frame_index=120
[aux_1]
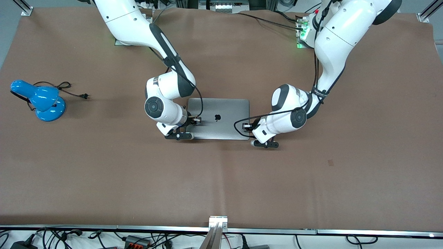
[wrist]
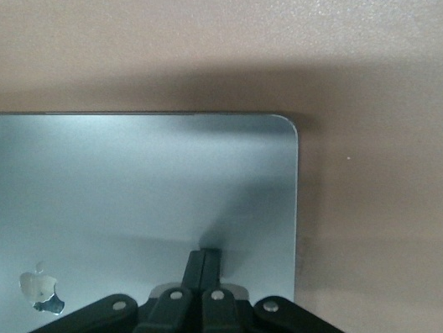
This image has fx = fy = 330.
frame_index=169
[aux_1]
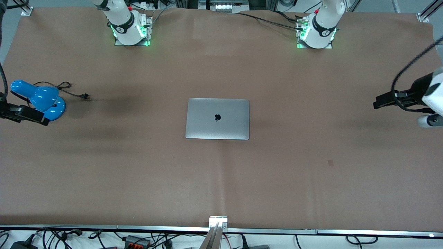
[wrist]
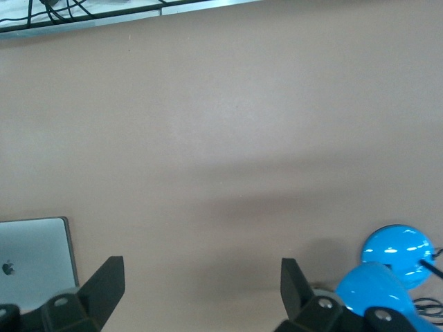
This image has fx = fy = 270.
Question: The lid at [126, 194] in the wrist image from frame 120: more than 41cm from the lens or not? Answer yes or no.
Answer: No

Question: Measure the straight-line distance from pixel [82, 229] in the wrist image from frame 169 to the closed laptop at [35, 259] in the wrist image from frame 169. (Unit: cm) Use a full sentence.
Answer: As the crow flies, pixel [82, 229] in the wrist image from frame 169 to the closed laptop at [35, 259] in the wrist image from frame 169 is 13.3cm.

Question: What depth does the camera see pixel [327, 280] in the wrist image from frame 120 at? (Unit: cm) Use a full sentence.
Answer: Pixel [327, 280] in the wrist image from frame 120 has a depth from the camera of 16.2cm.

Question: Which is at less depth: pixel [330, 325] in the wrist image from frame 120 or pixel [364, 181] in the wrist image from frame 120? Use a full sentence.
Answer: Checking pixel [330, 325] in the wrist image from frame 120 against pixel [364, 181] in the wrist image from frame 120, the one with less depth is pixel [330, 325] in the wrist image from frame 120.

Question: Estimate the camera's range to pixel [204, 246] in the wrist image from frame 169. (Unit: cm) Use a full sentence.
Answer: Pixel [204, 246] in the wrist image from frame 169 is at a depth of 58.2cm.

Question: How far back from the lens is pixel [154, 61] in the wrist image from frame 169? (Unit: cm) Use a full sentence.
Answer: The camera is separated from pixel [154, 61] in the wrist image from frame 169 by 54.6cm.

